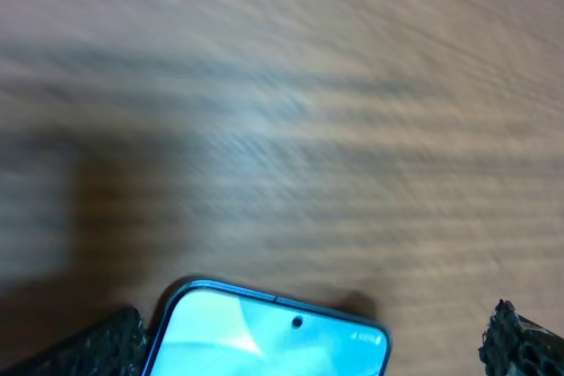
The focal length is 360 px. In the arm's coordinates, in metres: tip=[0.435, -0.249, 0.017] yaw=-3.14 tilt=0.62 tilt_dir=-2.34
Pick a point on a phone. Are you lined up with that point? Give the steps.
Phone: pixel (249, 345)
Going straight down, the gripper lands at: (288, 306)
Gap right in the image ≈ -0.012 m
Gap up in the image ≈ -0.011 m
Image right, in the arm's axes = (cos(yaw), sin(yaw)) = (cos(-3.14), sin(-3.14)) = (-1.000, -0.002)
Image up, in the arm's axes = (-sin(yaw), cos(yaw)) = (0.002, -1.000)
Move = gap right · image right + gap up · image up = -0.012 · (-1.000, -0.002) + (-0.011) · (0.002, -1.000) = (0.012, 0.011) m
Goal = tip + move = (0.435, -0.249) + (0.012, 0.011) = (0.447, -0.238) m
Length of the move = √(0.012² + 0.011²) = 0.016 m
Lined up (within 0.02 m)? 0.016 < 0.02, so yes
